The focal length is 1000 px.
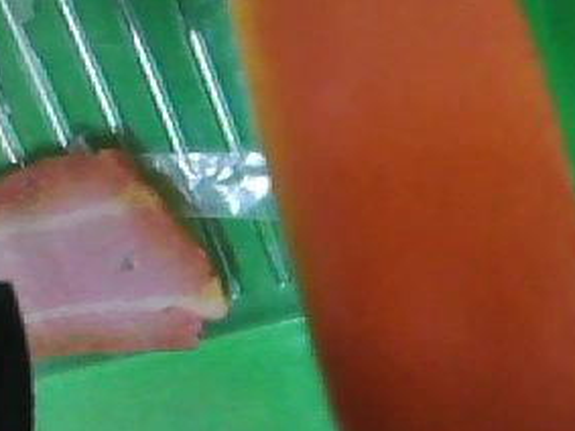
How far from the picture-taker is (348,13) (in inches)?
2.52

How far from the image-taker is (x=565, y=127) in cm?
20.0

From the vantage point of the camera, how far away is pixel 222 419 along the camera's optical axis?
24.4 cm

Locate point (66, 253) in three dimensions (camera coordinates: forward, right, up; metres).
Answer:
(0.216, -0.045, -0.007)

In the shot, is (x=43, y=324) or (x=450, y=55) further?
(x=43, y=324)

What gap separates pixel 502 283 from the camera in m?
0.064

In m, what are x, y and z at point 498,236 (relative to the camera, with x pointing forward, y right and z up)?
(0.063, 0.013, -0.001)

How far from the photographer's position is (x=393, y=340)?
6.5 centimetres

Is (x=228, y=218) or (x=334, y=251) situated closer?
(x=334, y=251)

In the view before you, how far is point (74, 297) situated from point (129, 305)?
12 mm

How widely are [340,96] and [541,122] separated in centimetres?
1.3

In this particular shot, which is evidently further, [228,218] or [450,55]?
[228,218]

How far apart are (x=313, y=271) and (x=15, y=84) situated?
0.154 metres

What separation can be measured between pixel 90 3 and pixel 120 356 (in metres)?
0.082

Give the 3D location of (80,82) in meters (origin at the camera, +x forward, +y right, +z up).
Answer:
(0.205, -0.041, 0.027)

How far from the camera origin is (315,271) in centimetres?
6.7

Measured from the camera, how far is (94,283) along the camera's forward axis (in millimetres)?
218

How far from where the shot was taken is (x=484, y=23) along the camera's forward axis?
0.208 ft

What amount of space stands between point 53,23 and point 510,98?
0.499 ft

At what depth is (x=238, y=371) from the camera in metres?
0.237
